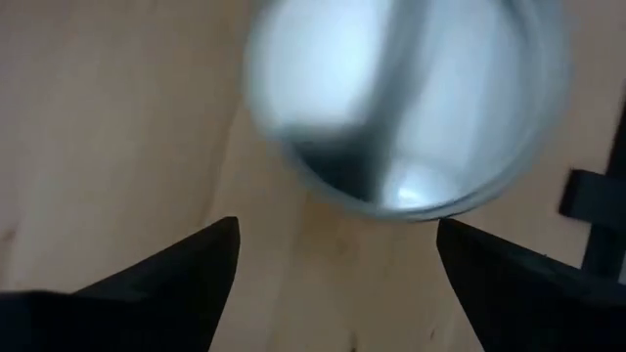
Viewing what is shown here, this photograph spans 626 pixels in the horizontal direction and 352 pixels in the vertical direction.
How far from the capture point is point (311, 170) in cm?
7.4

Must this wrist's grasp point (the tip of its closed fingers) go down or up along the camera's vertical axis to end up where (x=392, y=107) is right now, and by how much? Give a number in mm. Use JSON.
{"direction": "up", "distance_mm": 36}

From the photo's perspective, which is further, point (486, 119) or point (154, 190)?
point (154, 190)

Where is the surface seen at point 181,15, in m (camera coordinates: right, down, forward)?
(-0.069, -0.085, 0.162)

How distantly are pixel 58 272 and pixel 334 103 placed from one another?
177mm

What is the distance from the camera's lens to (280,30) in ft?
0.234

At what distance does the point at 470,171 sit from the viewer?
7.4 centimetres

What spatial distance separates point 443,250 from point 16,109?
212 mm

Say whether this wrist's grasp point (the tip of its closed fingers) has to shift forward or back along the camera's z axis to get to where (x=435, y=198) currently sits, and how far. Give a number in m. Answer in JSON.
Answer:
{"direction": "back", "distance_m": 0.035}

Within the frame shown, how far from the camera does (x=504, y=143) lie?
0.073 meters

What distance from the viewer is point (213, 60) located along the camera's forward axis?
0.163 meters

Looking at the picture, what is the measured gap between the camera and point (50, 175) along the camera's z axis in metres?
0.161

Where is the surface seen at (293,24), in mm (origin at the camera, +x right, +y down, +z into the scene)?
(-5, -35, 72)

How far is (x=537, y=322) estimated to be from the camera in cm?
6.7

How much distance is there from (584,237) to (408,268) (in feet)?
0.326

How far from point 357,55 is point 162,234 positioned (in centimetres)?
14.0

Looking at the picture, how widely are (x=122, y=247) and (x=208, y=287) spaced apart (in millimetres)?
110

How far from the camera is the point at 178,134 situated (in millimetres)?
163

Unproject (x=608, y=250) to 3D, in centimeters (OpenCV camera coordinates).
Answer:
(16.0, 3.9, 17.1)

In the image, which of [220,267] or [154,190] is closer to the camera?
[220,267]

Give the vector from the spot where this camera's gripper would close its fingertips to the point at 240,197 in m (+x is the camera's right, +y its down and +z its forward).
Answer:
(-0.049, -0.010, 0.055)

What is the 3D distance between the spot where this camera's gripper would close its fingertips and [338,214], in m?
0.057

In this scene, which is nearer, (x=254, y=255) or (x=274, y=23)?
(x=274, y=23)

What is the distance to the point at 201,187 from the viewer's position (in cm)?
16.4

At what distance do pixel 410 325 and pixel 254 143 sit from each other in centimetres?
12.8
